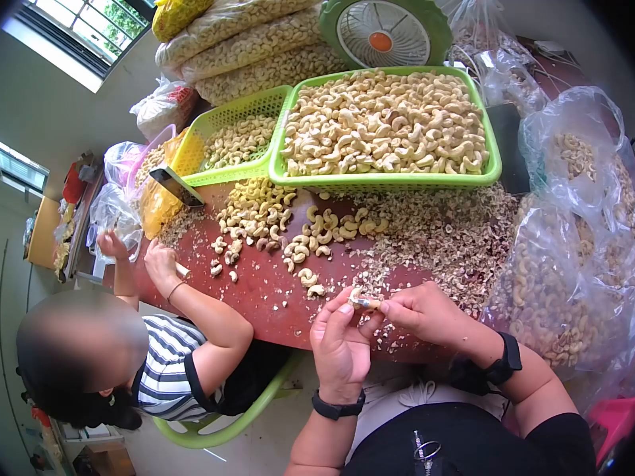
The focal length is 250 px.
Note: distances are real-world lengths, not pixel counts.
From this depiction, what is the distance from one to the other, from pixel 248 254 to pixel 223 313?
0.13 m

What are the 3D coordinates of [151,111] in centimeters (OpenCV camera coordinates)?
(-60.8, -48.7, 66.3)

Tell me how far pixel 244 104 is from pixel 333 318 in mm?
556

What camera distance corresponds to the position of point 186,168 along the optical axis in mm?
569

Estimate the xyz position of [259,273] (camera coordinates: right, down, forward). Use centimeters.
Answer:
(-10.5, 6.4, 43.0)

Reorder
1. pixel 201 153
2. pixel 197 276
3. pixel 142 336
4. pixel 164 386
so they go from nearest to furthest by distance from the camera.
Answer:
pixel 164 386 → pixel 142 336 → pixel 197 276 → pixel 201 153

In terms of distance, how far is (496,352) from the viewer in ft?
0.66

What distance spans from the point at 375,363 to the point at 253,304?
254mm

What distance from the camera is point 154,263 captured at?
342 millimetres

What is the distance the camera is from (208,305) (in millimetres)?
350

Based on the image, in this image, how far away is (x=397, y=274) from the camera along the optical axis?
34.5 centimetres

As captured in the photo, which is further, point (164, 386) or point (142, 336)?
point (142, 336)

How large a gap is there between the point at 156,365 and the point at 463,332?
46.1 cm

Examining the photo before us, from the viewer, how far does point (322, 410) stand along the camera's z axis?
0.24 meters

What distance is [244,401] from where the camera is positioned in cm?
48.3

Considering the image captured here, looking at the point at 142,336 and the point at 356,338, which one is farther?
the point at 142,336

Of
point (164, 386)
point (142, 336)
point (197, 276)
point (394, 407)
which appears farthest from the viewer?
point (197, 276)

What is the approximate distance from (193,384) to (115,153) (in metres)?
0.99

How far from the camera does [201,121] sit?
58.9 cm

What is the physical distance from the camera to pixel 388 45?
0.34 m

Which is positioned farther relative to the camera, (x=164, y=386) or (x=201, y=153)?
(x=201, y=153)

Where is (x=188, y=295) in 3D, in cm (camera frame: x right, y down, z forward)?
(-20.6, 9.1, 34.4)

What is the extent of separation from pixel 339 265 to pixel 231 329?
0.654 ft
